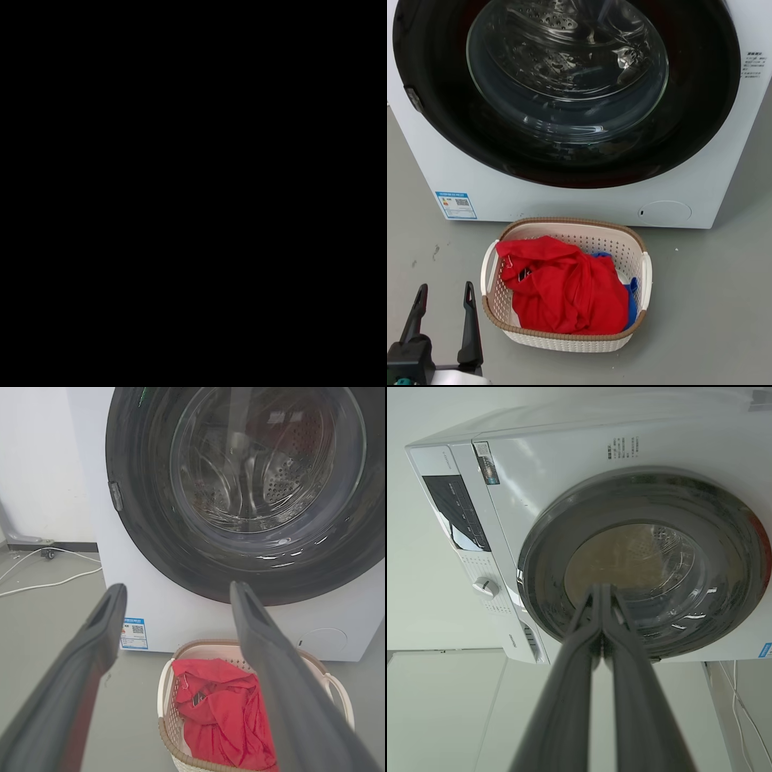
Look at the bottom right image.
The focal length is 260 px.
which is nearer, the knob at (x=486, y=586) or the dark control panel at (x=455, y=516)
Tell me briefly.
Looks like the dark control panel.

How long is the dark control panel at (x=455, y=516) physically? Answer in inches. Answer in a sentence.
It measures roughly 5.8 inches.

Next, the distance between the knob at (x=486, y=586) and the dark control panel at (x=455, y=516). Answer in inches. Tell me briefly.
Best guess: 6.5 inches.

